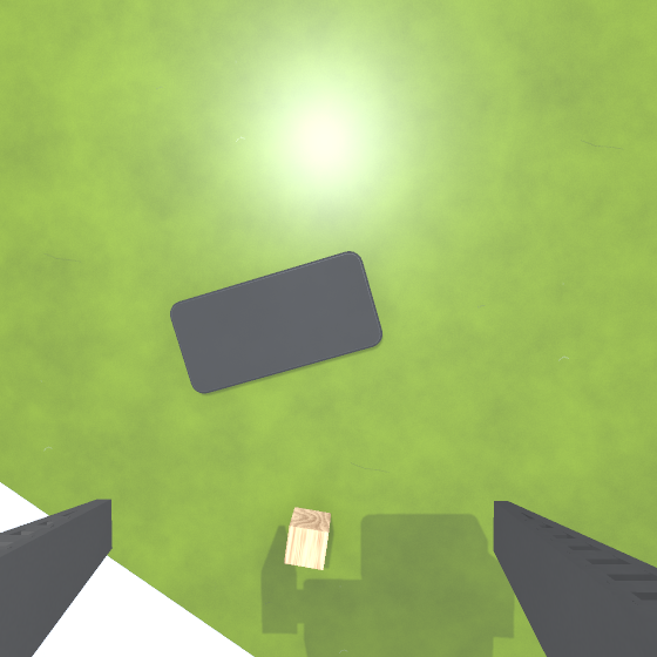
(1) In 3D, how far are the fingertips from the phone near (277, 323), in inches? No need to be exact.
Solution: ~9 in.
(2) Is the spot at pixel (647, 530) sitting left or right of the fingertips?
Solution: Right.
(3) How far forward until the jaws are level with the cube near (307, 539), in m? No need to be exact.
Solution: ~0.20 m.
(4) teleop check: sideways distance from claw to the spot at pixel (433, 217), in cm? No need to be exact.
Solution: Right 8 cm.
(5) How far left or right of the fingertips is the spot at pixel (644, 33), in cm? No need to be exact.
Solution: Right 21 cm.
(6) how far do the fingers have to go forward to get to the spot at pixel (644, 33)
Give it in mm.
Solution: ~198 mm.
